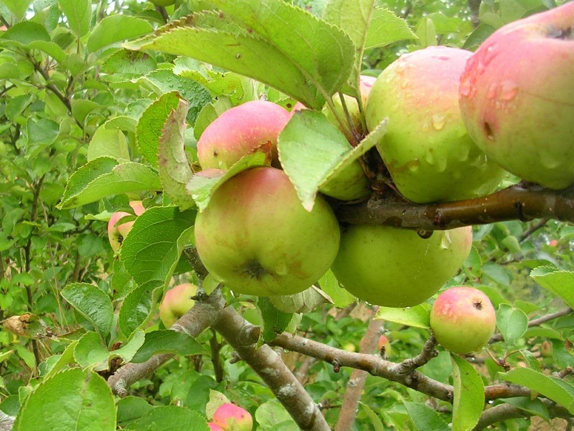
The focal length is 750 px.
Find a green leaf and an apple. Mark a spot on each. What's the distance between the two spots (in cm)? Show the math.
Green leaf: pixel (232, 52), depth ≈ 32.2 cm
Apple: pixel (428, 129), depth ≈ 31.5 cm
Offset across the image ≈ 8.9 cm
Depth offset = 32.2 - 31.5 = 0.7 cm
Straight-line distance = sqrt(offset across the image^2 + depth offset^2) = sqrt(8.9^2 + 0.7^2) = 8.9 cm
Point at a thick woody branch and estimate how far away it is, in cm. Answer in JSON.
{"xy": [287, 393], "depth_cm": 61.6}
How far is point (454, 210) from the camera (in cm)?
31.2
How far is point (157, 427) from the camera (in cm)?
41.2
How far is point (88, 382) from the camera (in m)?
0.355
